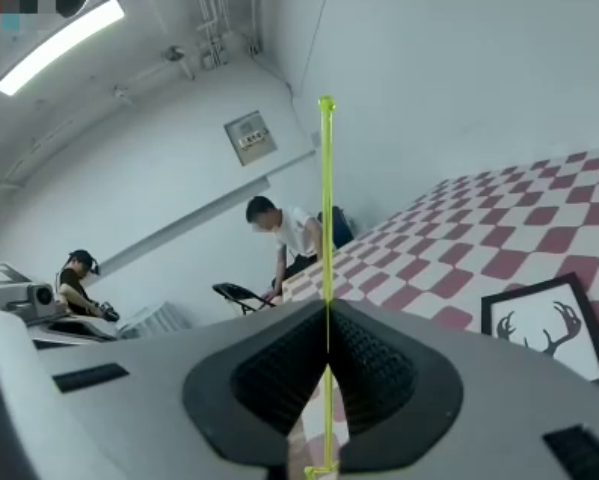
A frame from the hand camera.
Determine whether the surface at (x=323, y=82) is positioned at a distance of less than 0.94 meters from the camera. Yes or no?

no

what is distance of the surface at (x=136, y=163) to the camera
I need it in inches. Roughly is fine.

95

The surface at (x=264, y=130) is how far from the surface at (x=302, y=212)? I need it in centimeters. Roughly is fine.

142

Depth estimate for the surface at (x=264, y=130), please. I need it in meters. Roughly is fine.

2.55

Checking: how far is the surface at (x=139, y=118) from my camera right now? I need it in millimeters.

2318

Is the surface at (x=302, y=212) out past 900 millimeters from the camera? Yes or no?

yes

